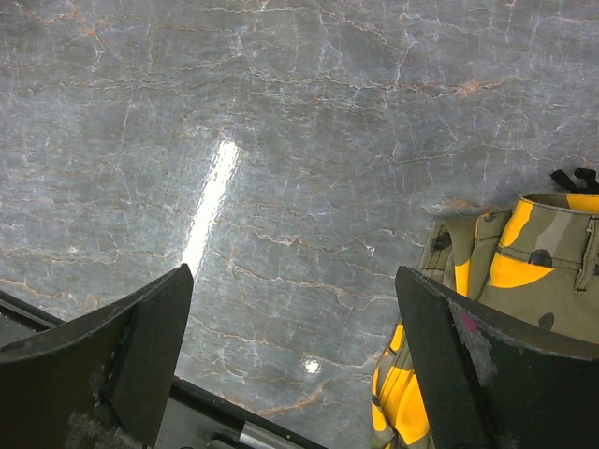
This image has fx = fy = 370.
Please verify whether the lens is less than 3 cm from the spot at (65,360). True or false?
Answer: false
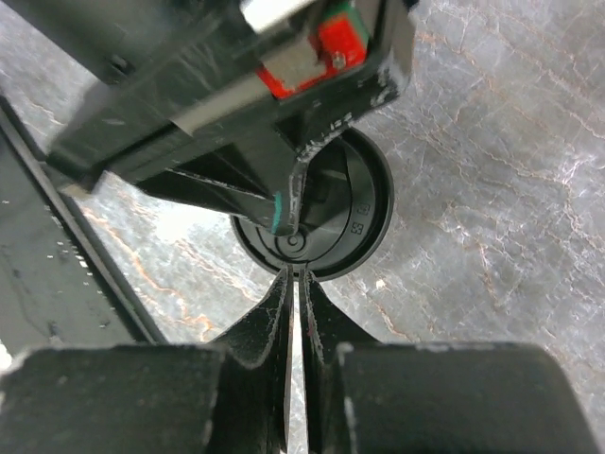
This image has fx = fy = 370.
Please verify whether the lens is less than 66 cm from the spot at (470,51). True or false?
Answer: true
